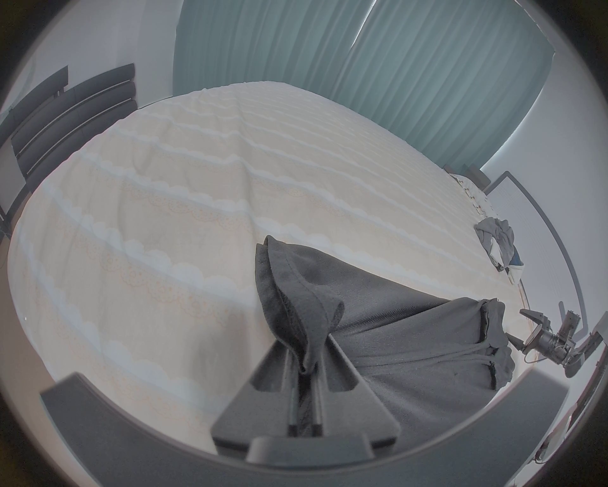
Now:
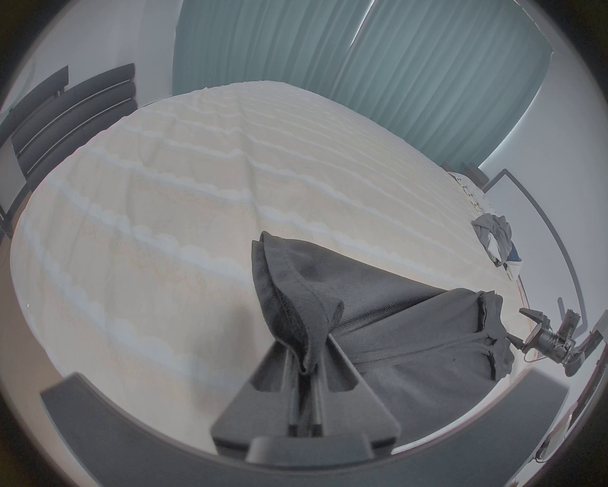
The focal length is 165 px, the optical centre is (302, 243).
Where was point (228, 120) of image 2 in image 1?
[226, 122]
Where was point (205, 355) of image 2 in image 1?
[201, 379]
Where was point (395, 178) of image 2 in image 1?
[397, 182]
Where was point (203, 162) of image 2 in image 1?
[198, 169]
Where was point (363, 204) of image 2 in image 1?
[366, 213]
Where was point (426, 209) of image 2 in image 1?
[429, 214]
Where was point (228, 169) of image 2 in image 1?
[224, 176]
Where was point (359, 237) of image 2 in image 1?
[361, 248]
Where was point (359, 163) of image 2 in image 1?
[361, 168]
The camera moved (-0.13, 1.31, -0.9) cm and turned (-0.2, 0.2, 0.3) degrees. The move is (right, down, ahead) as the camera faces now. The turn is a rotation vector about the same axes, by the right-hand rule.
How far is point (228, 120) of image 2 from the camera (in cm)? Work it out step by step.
In image 1: (226, 122)
Lens distortion: too large to triangulate
Depth by eye ≈ 25.8 cm
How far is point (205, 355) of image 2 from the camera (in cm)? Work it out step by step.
In image 1: (201, 379)
Lens distortion: too large to triangulate
Depth by eye ≈ 8.4 cm
